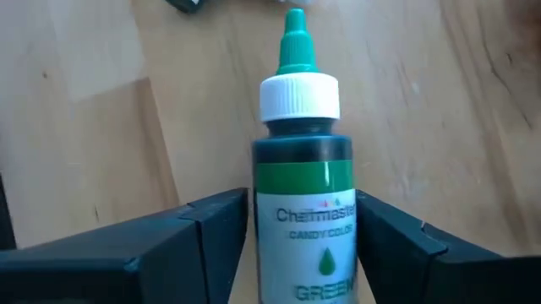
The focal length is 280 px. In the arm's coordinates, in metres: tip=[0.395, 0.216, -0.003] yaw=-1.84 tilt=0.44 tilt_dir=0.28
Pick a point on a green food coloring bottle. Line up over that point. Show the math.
Green food coloring bottle: at (303, 203)
Spot straight below the gripper: (302, 198)
Offset right in the image: about 0.004 m
Offset up in the image: about 0.003 m
Image right, in the arm's axes = (cos(yaw), sin(yaw)) = (cos(-1.84), sin(-1.84)) = (-0.266, -0.964)
Image up, in the arm's axes = (-sin(yaw), cos(yaw)) = (0.964, -0.266)
Move = offset right * image right + offset up * image up = 0.004 * (-0.266, -0.964) + 0.003 * (0.964, -0.266) = (0.002, -0.005) m
New position = tip + move = (0.395, 0.216) + (0.002, -0.005) = (0.397, 0.211) m
Distance to move = sqrt(0.002^2 + (-0.005)^2) = 0.005 m
Lined up already (within 0.02 m)? 0.005 < 0.02, so yes
